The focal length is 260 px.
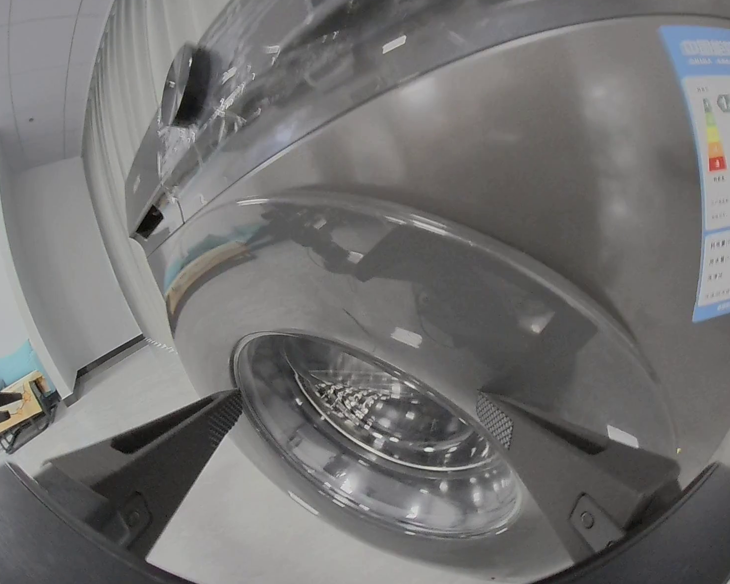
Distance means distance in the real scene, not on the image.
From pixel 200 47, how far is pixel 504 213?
0.671ft

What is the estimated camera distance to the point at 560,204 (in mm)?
71

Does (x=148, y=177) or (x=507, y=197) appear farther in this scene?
(x=148, y=177)

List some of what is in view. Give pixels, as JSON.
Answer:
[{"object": "door glass", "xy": [374, 437]}]

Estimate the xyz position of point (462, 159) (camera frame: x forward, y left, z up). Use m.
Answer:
(0.079, -0.034, 0.045)

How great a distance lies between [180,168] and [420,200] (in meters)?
0.176

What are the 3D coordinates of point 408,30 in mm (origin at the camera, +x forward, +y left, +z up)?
(62, -16, 90)

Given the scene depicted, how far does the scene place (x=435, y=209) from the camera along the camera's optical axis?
0.092 meters

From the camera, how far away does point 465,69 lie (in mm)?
63

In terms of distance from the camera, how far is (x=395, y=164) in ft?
0.298

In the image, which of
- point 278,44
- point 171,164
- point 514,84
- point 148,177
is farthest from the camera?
point 148,177

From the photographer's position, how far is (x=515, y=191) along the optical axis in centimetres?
7.6

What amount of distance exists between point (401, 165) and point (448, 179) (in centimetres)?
1.9

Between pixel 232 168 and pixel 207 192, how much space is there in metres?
0.038

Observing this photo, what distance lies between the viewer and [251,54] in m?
0.087

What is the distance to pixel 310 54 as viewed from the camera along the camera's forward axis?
78 mm

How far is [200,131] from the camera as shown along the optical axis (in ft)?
0.403

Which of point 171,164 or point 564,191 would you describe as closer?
point 564,191
